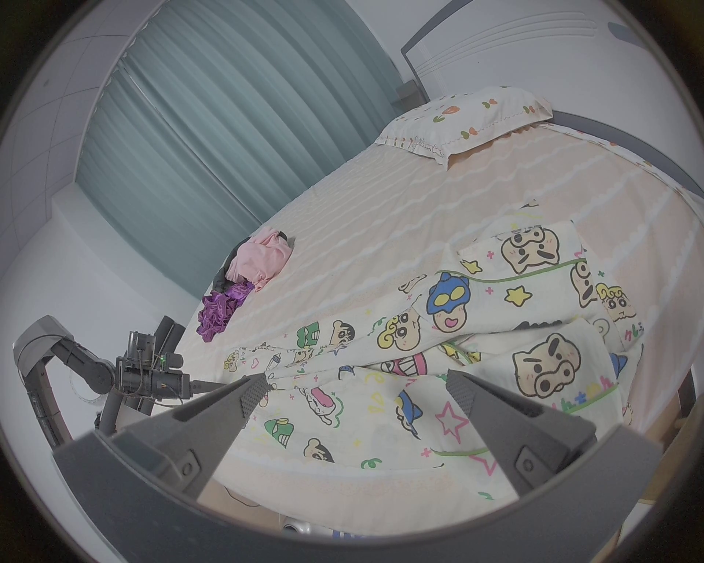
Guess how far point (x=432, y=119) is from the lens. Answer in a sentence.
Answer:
In this image, the depth of point (x=432, y=119) is roughly 38.5 centimeters.
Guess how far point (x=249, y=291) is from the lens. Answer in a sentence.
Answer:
In this image, the depth of point (x=249, y=291) is roughly 56.5 centimeters.
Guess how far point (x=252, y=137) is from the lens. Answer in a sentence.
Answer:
In this image, the depth of point (x=252, y=137) is roughly 113.0 centimeters.
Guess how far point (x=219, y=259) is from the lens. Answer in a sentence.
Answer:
In this image, the depth of point (x=219, y=259) is roughly 183.1 centimeters.
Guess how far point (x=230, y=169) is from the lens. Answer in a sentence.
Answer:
In this image, the depth of point (x=230, y=169) is roughly 126.8 centimeters.
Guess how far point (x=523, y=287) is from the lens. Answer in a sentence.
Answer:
In this image, the depth of point (x=523, y=287) is roughly 12.5 centimeters.
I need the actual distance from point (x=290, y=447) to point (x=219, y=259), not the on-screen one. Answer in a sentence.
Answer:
A string stretched from point (x=290, y=447) to point (x=219, y=259) would measure 222.0 centimeters.
